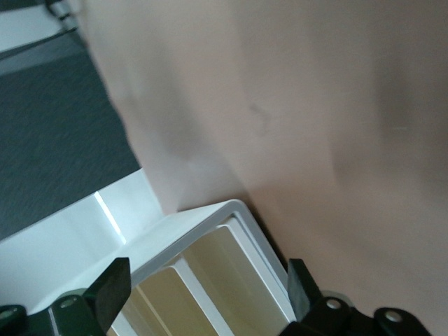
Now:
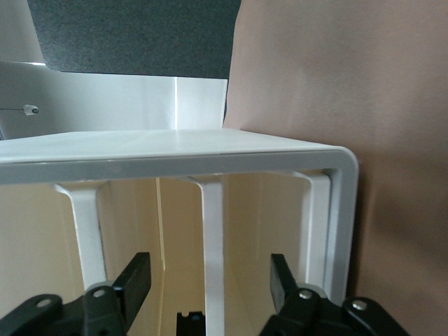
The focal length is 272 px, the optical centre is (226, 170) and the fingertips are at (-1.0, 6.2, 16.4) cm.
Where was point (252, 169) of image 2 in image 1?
[194, 239]
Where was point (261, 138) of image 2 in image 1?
[191, 216]
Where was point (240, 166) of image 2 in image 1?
[187, 242]
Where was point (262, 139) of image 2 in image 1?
[192, 216]
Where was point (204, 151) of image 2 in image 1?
[164, 248]
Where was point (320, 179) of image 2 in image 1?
[231, 221]
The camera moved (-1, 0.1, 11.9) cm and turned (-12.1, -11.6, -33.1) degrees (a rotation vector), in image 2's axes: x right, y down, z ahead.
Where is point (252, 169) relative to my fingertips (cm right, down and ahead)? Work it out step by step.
Same point in image 1: (194, 239)
Lens distortion: small
With the camera's turn undone = (194, 239) rotated by (12.1, 11.6, 33.1) degrees = (231, 170)
Shift in x = 231 - 252 = -21 px
Pixels from centre = 231 - 226 = 5 px
Depth = (focal length * move right - pixels from centre * move ahead) / shift = (272 * (-1) - 5 * 11.9) / (-21) = (-272 - 59.5) / (-21) = -331.5 / (-21) = 15.8 cm
Right of the camera = (x - centre x) * depth / focal length = (252 - 226) * 15.8 / 272 = 1.5 cm
Down from the camera = (y - centre y) * depth / focal length = (169 - 170) * 15.8 / 272 = -0.1 cm
From the fingertips = (right, down, depth) - fingertips = (1.5, -0.1, 15.8) - (-1.0, 6.2, 16.4) = (2.5, -6.3, -0.6) cm
Between the fingers? no
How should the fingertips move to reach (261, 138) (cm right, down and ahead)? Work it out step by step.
Same point in image 1: (191, 216)
Lens distortion: small
With the camera's turn undone = (191, 216) rotated by (12.1, 11.6, 33.1) degrees = (241, 150)
Shift in x = 241 - 261 = -20 px
Pixels from centre = 241 - 226 = 15 px
Depth = (focal length * move right - pixels from centre * move ahead) / shift = (272 * (-1) - 15 * 11.9) / (-20) = (-272 - 178.5) / (-20) = -450.5 / (-20) = 22.5 cm
Right of the camera = (x - centre x) * depth / focal length = (261 - 226) * 22.5 / 272 = 2.9 cm
Down from the camera = (y - centre y) * depth / focal length = (138 - 170) * 22.5 / 272 = -2.6 cm
From the fingertips = (right, down, depth) - fingertips = (2.9, -2.6, 22.5) - (-1.0, 6.2, 16.4) = (3.9, -8.8, 6.1) cm
Between the fingers? no
